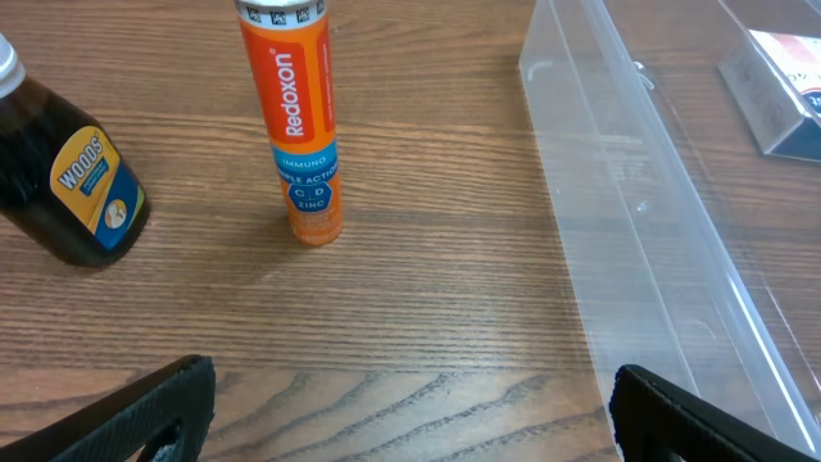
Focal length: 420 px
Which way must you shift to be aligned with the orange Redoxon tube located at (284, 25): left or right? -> left
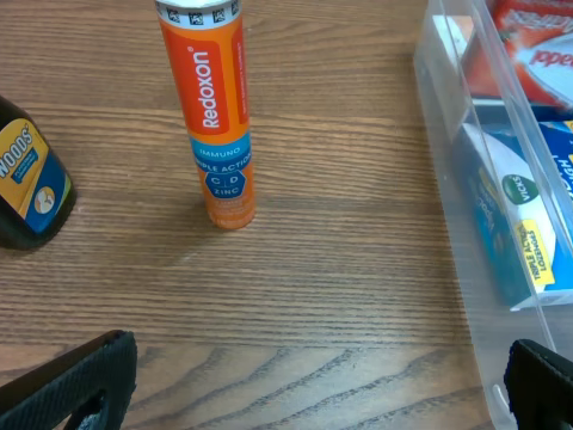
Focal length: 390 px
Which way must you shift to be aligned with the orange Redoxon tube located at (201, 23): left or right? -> left
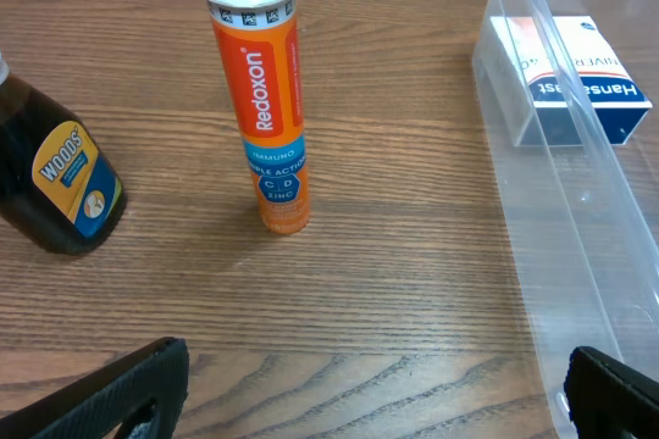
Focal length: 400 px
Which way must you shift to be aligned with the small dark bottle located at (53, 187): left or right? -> left
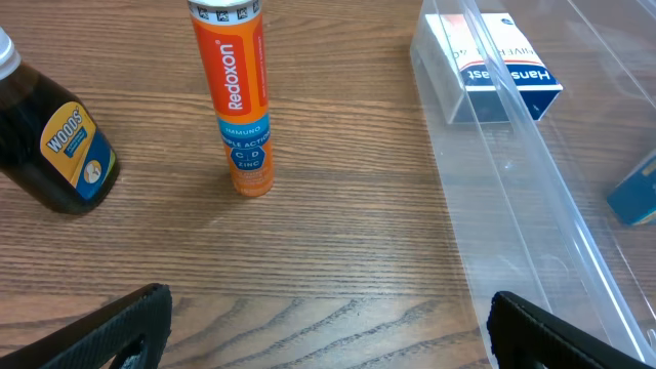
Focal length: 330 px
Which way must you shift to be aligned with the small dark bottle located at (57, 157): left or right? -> left
